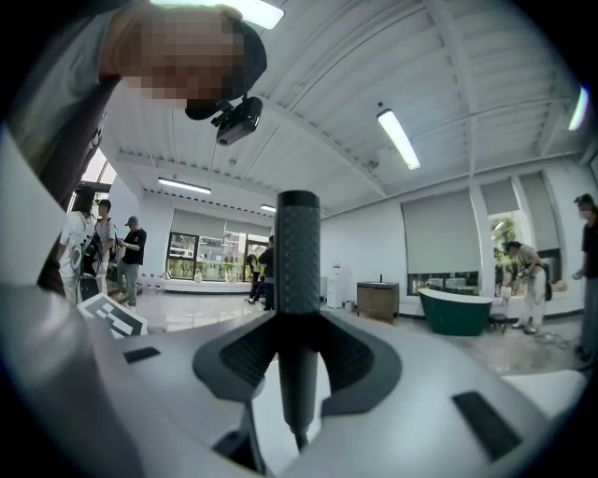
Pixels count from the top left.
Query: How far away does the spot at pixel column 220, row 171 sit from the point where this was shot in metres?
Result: approximately 2.41 meters
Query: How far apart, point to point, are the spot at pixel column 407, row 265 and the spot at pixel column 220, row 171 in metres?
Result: approximately 4.31 meters
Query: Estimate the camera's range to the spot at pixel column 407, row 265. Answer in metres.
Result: approximately 2.54 meters
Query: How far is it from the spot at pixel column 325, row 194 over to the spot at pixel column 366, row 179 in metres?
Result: approximately 1.18 meters
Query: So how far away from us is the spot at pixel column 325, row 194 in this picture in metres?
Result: approximately 3.34 meters
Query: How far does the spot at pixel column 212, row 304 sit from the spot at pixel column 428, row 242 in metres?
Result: approximately 4.90 meters
